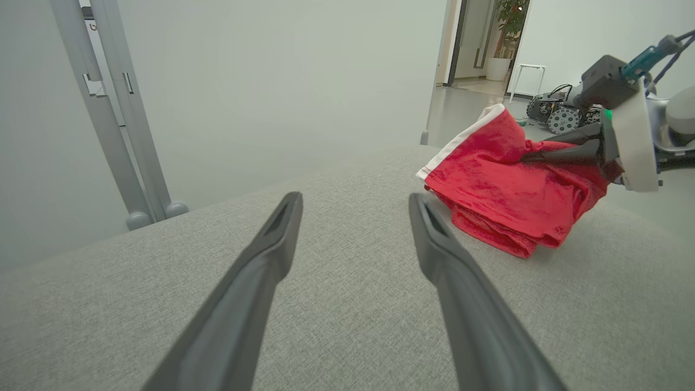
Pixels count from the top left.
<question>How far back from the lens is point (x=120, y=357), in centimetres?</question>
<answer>Somewhere near 15.5 centimetres.</answer>
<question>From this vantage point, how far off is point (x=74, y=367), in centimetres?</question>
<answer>Estimated at 14.7 centimetres.</answer>
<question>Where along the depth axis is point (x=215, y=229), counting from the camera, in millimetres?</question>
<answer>Looks like 279 millimetres.</answer>
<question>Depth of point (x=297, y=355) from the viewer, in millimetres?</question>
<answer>The depth is 162 millimetres.</answer>
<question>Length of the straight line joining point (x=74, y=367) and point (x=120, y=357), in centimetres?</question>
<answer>They're about 2.6 centimetres apart.</answer>
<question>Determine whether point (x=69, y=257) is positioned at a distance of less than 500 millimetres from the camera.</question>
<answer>Yes</answer>
